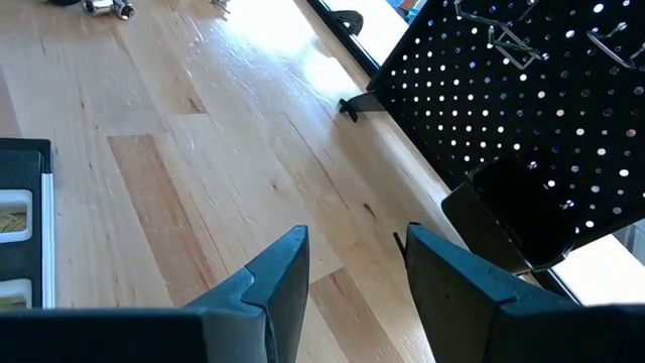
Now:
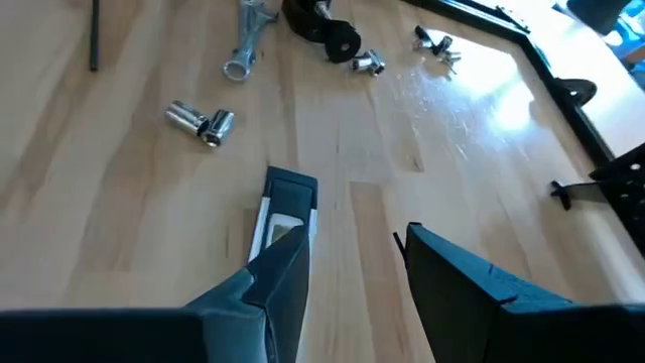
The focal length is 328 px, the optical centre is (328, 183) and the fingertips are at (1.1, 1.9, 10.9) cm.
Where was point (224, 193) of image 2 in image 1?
out of view
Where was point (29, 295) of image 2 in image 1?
out of view
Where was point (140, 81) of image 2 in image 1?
out of view
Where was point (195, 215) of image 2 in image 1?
out of view
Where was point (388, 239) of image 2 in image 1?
[172, 189]
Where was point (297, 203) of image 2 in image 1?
[16, 171]
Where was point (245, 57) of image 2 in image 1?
out of view
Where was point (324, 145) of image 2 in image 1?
[59, 102]
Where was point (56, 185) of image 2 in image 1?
out of view
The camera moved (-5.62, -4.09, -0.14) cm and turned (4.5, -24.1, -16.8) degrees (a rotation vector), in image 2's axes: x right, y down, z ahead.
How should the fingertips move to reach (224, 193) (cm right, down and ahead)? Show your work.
In image 1: out of view, so can't triangulate
Depth ≈ 23.2 cm
Right of the camera = (x − centre x) × depth ÷ focal length = (224 − 328) × 23.2 ÷ 328 = -7.4 cm
Down from the camera = (y − centre y) × depth ÷ focal length = (193 − 183) × 23.2 ÷ 328 = 0.7 cm
From the fingertips = (right, down, depth) − fingertips = (-7.4, 0.7, 23.2) − (1.1, 1.9, 10.9) = (-8.5, -1.2, 12.3) cm
If I closed now, would that point be between the fingertips? no
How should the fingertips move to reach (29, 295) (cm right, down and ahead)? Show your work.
In image 1: out of view, so can't triangulate
Depth ≈ 16.3 cm
Right of the camera ≈ -15.1 cm
Down from the camera ≈ 5.7 cm
From the fingertips = (right, down, depth) − fingertips = (-15.1, 5.7, 16.3) − (1.1, 1.9, 10.9) = (-16.2, 3.8, 5.4) cm
If I closed now, would that point be between the fingertips? no
